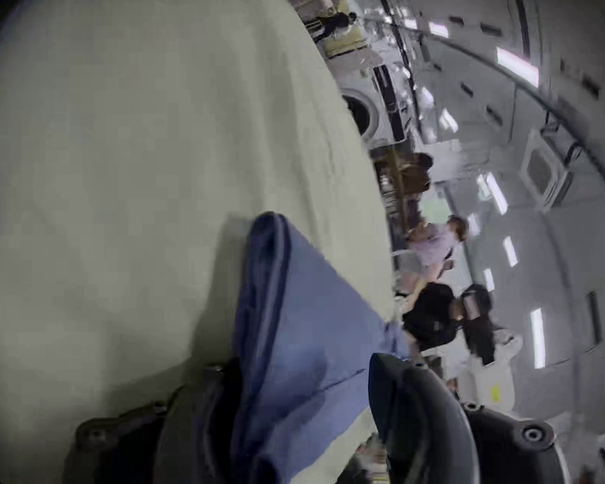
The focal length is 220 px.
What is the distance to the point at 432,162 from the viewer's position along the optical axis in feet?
6.895

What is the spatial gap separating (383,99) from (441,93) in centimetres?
832.4

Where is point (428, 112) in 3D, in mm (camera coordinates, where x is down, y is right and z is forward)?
(-5171, 4769, 6560)

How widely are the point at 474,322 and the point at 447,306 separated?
114.7 centimetres

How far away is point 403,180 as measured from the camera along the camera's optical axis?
1.637 m

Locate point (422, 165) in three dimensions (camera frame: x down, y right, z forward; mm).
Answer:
(-917, 1361, 2159)

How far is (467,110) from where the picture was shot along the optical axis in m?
5.384

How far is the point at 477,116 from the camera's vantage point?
200.36 inches

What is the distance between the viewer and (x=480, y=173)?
549.1cm

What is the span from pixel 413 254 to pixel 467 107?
823.7 cm

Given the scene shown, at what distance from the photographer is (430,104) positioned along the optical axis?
6299mm

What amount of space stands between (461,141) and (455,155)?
0.678 meters

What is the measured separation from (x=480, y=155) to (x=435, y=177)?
5.955 ft

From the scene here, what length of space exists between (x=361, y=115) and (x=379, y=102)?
0.153 meters

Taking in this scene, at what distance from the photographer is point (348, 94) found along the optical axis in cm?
109.9

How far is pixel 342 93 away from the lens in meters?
1.091

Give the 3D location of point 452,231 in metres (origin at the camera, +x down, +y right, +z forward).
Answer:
(-0.110, 1.258, 1.533)

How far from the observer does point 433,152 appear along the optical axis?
18.683 feet
